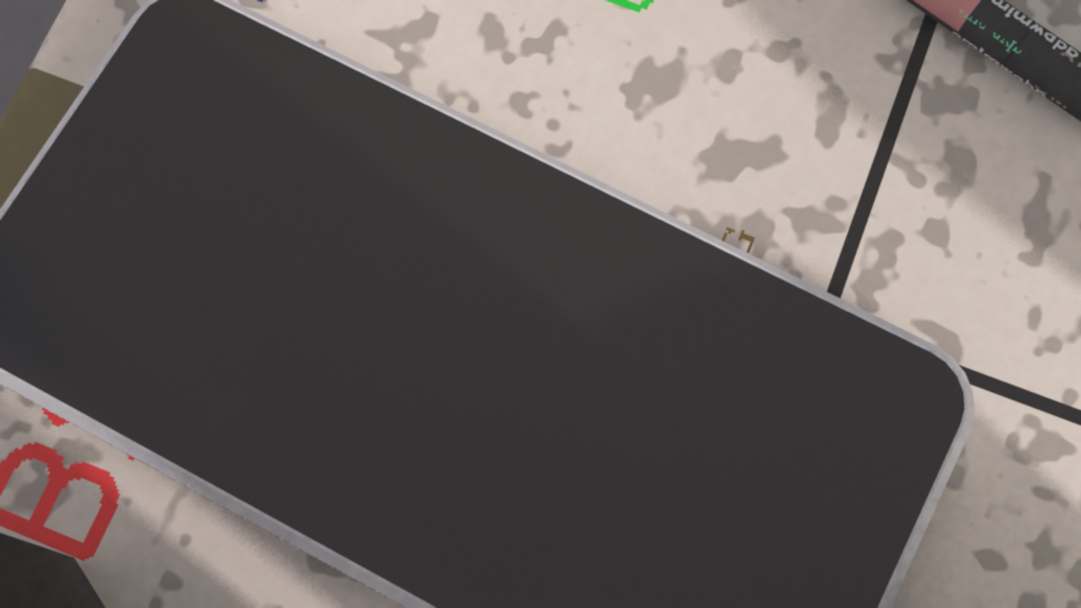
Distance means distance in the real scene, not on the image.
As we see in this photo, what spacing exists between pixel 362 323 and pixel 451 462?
26mm

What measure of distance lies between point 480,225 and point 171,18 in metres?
0.064

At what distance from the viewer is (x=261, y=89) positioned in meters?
0.226

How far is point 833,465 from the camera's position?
20.7 centimetres

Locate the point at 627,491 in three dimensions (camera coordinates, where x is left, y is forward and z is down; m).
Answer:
(-0.013, 0.206, 0.028)

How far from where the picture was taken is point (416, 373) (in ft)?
0.695

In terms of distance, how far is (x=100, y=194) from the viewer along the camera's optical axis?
221mm

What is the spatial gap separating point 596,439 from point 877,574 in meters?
0.046

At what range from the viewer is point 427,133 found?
22.3 cm

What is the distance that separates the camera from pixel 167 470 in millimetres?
209

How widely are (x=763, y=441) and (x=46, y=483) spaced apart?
0.112m

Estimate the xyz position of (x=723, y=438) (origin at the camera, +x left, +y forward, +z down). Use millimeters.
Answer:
(-28, 209, 20)

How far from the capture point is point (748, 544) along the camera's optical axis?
8.03 inches

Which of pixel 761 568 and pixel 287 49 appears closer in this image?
pixel 761 568

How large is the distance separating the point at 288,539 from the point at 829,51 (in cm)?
12.1

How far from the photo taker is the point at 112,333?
0.214 meters

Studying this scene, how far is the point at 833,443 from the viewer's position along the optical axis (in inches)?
8.20

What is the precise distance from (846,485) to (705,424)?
0.90 inches

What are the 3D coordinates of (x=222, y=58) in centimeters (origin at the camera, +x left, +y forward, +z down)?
(5.3, 22.8, -4.1)
